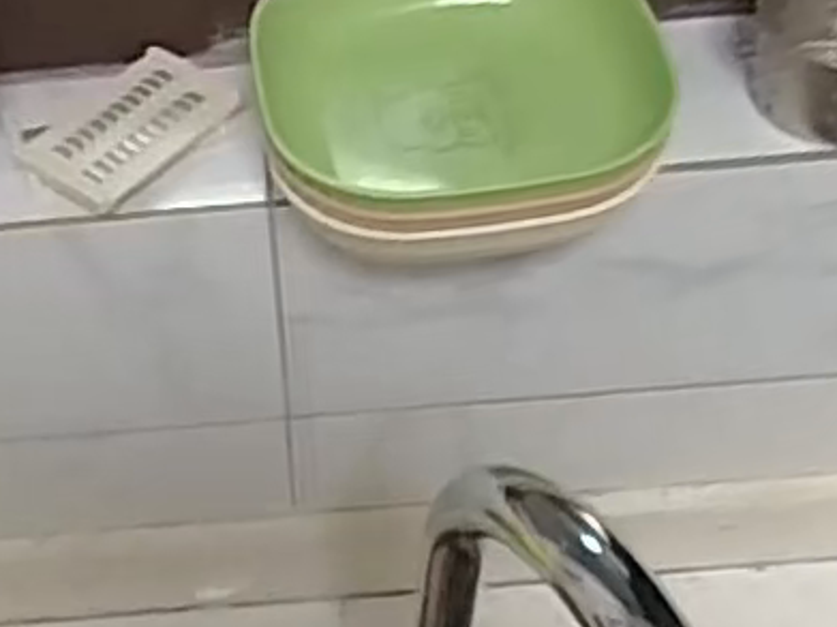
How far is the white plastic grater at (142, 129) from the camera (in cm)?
51.1
